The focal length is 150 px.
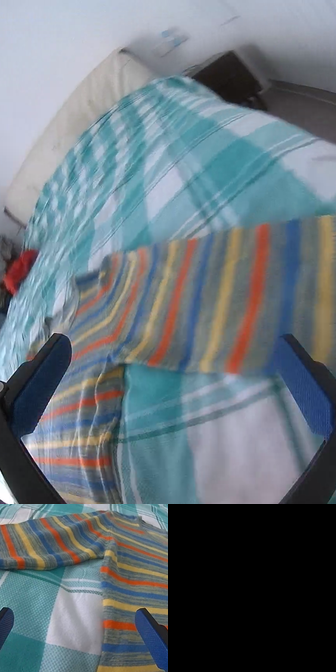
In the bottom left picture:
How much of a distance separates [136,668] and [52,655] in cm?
9.4

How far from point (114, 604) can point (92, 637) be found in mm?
51

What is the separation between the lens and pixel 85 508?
331 millimetres

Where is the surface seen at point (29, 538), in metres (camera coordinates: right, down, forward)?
(-0.088, -0.078, 0.213)

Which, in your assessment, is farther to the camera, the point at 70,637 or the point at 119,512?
the point at 119,512

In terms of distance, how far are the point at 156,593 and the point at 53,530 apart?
0.20m

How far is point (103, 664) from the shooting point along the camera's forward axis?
0.14 meters

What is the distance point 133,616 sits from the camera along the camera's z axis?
179mm

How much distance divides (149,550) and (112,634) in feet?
0.70

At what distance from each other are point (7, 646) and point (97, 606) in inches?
4.45

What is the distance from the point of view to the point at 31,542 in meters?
0.21

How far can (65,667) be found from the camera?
0.426 ft

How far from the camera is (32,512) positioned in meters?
0.26

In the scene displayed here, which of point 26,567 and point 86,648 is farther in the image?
point 26,567

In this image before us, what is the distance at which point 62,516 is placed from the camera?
27.2cm

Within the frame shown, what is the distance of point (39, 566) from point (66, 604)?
0.07 m

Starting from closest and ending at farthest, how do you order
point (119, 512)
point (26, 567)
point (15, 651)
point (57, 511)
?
point (15, 651), point (26, 567), point (57, 511), point (119, 512)

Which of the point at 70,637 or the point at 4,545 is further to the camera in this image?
the point at 4,545

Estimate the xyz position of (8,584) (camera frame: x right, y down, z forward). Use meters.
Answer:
(-0.094, -0.003, 0.164)

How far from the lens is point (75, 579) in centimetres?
19.9

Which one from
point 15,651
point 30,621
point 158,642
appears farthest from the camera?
point 30,621

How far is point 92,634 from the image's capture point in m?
0.15

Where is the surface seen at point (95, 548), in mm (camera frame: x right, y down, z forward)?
(19, -65, 234)
